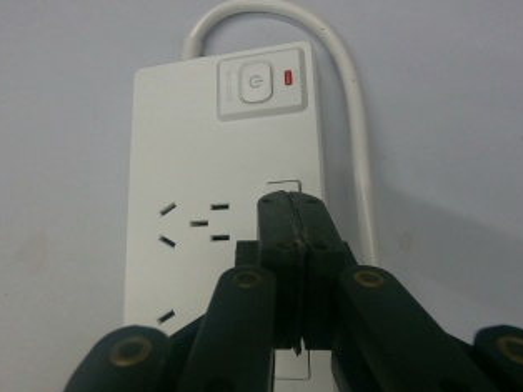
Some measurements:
Would you mind estimating how wide the power button near (255, 82) is?
Answer:
0.5 inches.
Could you work out the distance between the power button near (255, 82) and the power strip near (228, 167)?
Answer:
1.5 inches.
